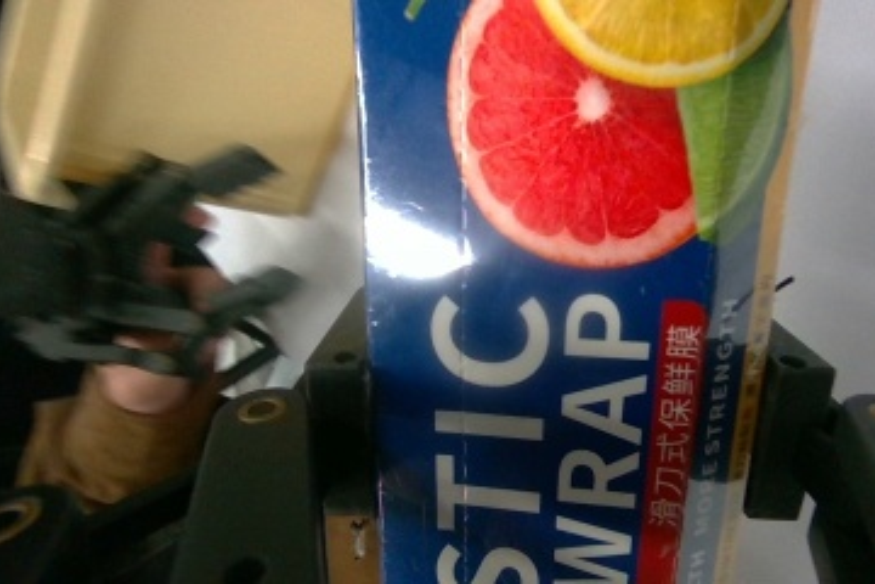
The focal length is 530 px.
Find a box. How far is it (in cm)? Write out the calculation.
Location: (574, 166)
Edge pixels: (368, 290), (771, 290)
Size in the image = 771 - 368 = 403 px
True size ≈ 5.2 cm
Distance = focal length · true size / size in the image = 530 · 5.2 / 403 = 6.8 cm
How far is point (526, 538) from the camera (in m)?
0.08
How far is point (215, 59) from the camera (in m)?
0.29
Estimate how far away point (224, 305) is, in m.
0.24
